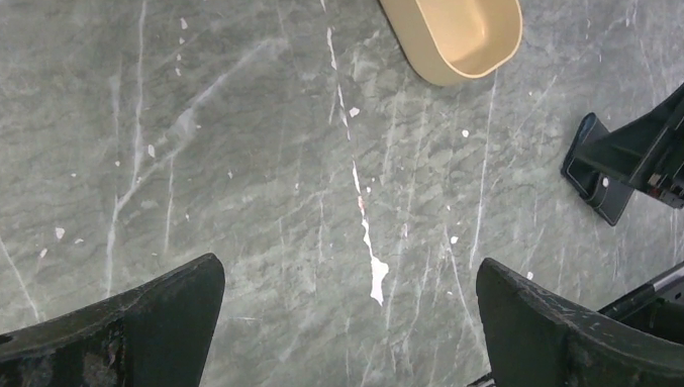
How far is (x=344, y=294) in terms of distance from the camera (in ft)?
1.079

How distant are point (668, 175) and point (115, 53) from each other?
0.414 meters

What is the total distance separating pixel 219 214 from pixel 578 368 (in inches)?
9.75

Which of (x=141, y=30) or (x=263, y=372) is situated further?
(x=263, y=372)

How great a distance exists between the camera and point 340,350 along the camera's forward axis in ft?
1.073

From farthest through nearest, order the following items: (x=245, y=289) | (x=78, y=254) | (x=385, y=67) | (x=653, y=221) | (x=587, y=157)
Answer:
(x=653, y=221) → (x=587, y=157) → (x=385, y=67) → (x=245, y=289) → (x=78, y=254)

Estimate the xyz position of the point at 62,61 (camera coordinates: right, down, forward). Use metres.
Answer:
(-0.156, -0.074, 0.252)

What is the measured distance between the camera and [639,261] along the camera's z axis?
51.3cm

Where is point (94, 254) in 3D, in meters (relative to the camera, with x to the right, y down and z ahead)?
(-0.142, 0.035, 0.257)

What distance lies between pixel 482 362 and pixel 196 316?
338 mm

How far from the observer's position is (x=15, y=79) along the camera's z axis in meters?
0.243

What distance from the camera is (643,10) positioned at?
0.522 m

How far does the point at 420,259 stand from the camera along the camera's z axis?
361mm

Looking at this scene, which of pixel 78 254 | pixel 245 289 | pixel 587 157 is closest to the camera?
pixel 78 254

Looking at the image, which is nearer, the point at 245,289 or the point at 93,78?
the point at 93,78

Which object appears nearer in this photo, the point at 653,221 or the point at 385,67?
the point at 385,67

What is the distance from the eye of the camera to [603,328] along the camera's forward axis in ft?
0.265

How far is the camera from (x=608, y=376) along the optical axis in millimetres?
64

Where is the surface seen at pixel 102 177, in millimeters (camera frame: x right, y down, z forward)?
(-138, -9, 260)

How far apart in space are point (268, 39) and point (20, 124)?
6.04 inches

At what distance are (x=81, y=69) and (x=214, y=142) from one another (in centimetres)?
8.2

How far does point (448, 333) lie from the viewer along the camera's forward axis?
37.4 cm

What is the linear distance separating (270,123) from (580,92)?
0.351 metres
